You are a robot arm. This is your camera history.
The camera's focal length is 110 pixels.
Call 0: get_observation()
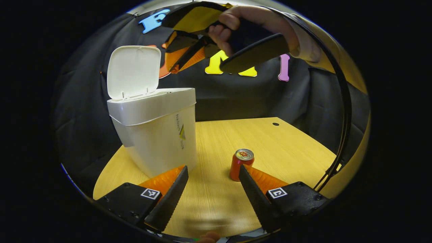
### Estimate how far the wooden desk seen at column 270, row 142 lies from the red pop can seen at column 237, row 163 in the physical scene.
~31.9 cm

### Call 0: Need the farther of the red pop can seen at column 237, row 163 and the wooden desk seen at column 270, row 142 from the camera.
the wooden desk

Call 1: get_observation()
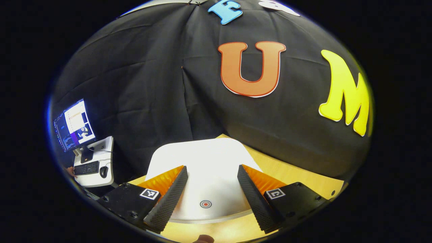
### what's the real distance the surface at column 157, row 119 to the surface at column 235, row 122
~49.6 cm

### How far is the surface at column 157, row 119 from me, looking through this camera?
~64.2 cm

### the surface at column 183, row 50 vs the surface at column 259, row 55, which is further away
the surface at column 183, row 50

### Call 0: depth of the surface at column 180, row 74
~52.1 cm

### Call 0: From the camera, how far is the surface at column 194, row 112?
~28.1 cm

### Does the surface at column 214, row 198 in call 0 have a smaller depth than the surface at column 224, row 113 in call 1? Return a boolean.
true

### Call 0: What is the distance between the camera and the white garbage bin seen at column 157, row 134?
~18.1 cm

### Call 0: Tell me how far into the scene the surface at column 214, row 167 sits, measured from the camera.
~35.3 cm

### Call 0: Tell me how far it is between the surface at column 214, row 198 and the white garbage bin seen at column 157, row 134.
~23.7 cm

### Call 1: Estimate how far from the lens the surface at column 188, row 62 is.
~54.3 cm

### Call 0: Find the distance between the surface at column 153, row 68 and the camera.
~27.2 cm

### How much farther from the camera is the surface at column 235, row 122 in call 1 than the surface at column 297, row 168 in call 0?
22.1 cm

